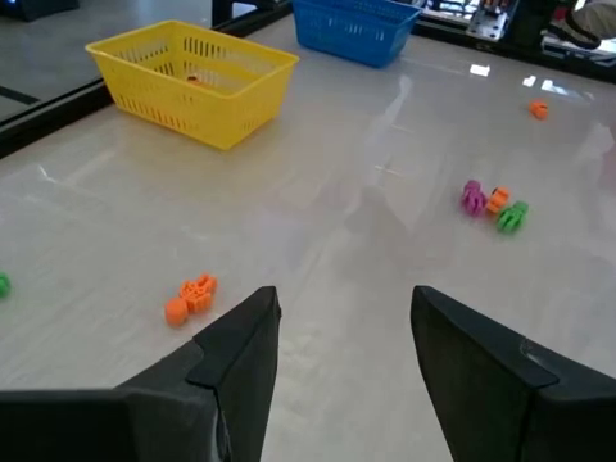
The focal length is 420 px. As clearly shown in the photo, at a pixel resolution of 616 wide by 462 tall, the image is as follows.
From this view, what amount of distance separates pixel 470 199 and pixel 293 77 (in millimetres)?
272

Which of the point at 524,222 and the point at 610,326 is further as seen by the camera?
the point at 524,222

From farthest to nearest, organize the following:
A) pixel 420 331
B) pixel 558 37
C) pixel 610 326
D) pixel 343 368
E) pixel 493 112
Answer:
pixel 558 37 > pixel 493 112 > pixel 610 326 > pixel 343 368 > pixel 420 331

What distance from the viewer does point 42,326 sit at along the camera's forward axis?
0.217m

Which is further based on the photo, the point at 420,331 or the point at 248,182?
the point at 248,182

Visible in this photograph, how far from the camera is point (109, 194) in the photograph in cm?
30.4

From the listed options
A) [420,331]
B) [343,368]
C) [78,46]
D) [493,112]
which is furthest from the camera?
[78,46]

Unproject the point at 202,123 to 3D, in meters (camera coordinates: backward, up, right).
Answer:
(-0.350, 0.090, -0.089)

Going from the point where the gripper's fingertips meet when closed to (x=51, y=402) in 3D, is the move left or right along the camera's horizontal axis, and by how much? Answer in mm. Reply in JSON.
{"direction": "left", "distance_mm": 32}

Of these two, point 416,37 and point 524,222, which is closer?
point 524,222

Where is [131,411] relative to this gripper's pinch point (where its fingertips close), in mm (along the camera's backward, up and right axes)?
(73, 4, -25)

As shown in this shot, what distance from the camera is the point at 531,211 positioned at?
36.0 cm

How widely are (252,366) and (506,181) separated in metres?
0.377

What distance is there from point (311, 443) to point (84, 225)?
7.95 inches

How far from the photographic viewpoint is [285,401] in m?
0.205

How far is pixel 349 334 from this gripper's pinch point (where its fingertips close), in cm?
13.8

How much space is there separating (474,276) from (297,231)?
5.09 inches

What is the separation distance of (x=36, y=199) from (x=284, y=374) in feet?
0.706

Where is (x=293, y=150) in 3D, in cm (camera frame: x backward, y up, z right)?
(-38.3, 7.4, -1.4)

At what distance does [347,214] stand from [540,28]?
518mm

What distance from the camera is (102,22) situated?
2855mm

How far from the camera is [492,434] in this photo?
0.068 meters

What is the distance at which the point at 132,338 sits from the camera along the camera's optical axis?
0.724 feet

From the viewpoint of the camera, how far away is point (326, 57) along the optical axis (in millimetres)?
571

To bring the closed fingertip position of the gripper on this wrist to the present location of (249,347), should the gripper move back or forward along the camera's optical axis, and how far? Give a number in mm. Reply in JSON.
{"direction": "back", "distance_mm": 35}

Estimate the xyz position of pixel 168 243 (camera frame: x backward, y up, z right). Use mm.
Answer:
(-275, -8, -93)

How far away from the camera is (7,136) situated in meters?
0.322
